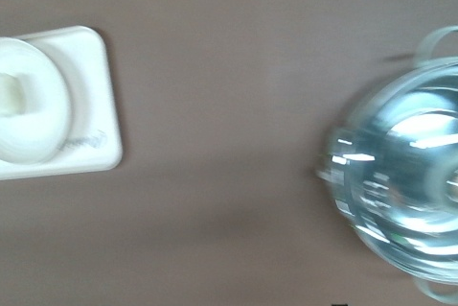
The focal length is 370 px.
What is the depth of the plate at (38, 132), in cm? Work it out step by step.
True size: about 22.2 cm
Opposite edges: (19, 38), (38, 175)
Size in pixels = sqrt((38 - 19)^2 + (175 - 38)^2) = 138 px
Depth = focal length * true size / size in pixels = 370 * 22.2 / 138 = 59.5 cm
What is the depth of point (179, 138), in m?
0.572
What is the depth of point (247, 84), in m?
0.539
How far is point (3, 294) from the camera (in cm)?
68.9
